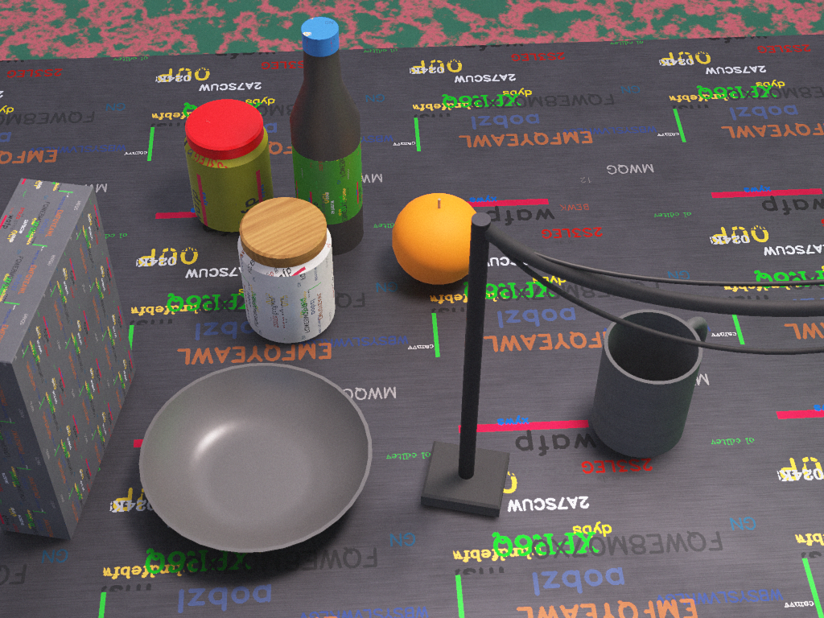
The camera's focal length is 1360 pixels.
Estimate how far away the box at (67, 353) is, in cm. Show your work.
True span ≈ 27.0 cm
Edges: (67, 183), (67, 539)
Span in pixels = 539 - 183 = 356 px
Depth = focal length · true span / span in pixels = 1360 · 27.0 / 356 = 103.1 cm
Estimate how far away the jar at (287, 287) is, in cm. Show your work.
True span ≈ 12.5 cm
Edges: (281, 197), (291, 342)
Span in pixels = √((291 - 281)² + (342 - 197)²) = 145 px
Depth = focal length · true span / span in pixels = 1360 · 12.5 / 145 = 117.2 cm
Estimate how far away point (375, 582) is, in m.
1.016
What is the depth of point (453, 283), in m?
1.220
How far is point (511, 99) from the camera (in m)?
1.392
